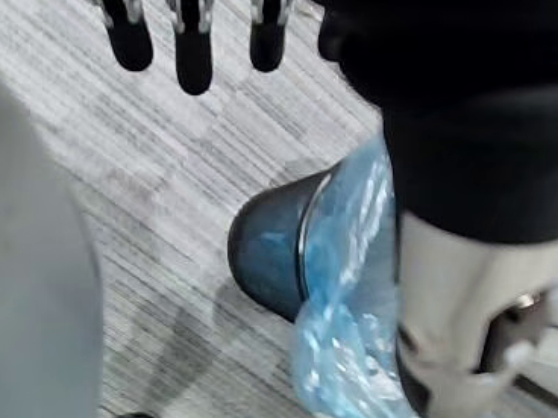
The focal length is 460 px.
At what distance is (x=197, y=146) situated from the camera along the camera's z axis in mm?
603

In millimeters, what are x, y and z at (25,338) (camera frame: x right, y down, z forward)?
(-81, 41, 144)

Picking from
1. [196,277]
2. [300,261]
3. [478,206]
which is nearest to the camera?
[478,206]

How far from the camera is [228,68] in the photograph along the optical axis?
62.8cm

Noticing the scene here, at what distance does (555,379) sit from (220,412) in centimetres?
39.9

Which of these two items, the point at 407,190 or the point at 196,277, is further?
the point at 196,277

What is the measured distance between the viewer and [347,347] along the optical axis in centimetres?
33.5

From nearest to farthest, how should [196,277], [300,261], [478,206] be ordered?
[478,206], [300,261], [196,277]

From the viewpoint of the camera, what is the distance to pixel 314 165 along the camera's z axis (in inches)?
27.15

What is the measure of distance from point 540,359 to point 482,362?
61.9 centimetres

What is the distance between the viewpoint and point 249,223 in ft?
1.891

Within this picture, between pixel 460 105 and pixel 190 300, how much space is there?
1.882 feet

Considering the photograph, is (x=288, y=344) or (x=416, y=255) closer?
(x=416, y=255)

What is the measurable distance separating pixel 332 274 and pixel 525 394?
68.2 centimetres

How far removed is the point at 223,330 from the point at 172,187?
0.658ft

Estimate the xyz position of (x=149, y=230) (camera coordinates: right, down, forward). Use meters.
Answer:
(-0.163, 0.027, 0.569)

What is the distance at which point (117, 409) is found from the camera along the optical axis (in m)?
0.544

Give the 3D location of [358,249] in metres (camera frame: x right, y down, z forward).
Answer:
(0.061, 0.030, 0.364)

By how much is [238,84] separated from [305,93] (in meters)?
0.110

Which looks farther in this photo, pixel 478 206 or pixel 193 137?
pixel 193 137

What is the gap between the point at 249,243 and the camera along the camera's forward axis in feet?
1.836

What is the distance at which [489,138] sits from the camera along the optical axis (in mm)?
49

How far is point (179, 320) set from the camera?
584 mm
